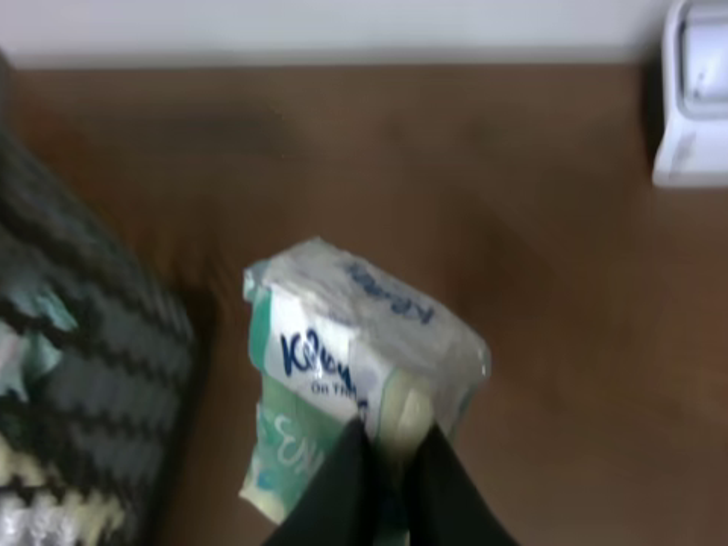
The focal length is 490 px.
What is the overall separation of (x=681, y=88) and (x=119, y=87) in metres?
0.559

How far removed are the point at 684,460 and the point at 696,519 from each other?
36mm

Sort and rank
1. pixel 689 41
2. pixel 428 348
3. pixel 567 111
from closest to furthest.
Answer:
pixel 428 348 → pixel 689 41 → pixel 567 111

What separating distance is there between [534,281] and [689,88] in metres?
0.183

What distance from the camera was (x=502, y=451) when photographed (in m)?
0.347

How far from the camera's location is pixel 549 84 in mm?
456

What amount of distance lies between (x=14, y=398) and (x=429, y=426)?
230mm

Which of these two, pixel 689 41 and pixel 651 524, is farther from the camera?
pixel 689 41

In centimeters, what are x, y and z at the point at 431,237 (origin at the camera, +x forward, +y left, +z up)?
(42.1, -5.8, 3.1)

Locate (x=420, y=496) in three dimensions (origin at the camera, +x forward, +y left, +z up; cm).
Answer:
(6.8, -0.8, -3.1)

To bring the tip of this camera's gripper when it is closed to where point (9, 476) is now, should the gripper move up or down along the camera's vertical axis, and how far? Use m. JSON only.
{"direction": "down", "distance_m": 0.061}

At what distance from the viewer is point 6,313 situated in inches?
8.59

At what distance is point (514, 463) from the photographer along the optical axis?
1.124ft

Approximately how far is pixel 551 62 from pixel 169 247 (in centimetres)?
40.5

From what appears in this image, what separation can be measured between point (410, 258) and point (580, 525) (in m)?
0.231

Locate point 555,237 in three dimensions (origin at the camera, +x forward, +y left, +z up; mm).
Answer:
(399, -158, 29)

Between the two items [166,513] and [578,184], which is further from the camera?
[578,184]

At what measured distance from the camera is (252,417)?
392 mm

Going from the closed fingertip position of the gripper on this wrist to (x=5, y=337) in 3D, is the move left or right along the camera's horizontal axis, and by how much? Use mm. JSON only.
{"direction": "left", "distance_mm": 160}

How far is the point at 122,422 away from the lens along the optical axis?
0.314 m

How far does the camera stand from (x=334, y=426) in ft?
0.309

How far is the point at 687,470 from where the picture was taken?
319mm

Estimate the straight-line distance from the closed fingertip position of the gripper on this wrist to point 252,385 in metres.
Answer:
0.327

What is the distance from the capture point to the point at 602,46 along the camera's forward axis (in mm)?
463

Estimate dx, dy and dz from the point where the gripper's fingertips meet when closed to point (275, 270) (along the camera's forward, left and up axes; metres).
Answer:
(0.002, 0.020, 0.034)

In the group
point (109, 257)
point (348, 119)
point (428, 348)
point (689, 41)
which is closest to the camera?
point (428, 348)

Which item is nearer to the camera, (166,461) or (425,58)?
(166,461)
